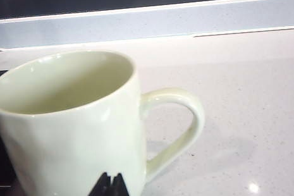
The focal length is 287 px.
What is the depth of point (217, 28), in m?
0.484
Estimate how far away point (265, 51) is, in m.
0.409
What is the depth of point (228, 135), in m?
0.249
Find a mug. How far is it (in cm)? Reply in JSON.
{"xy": [70, 126], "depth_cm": 13.9}
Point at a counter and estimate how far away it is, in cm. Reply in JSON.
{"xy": [263, 131], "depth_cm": 24.9}
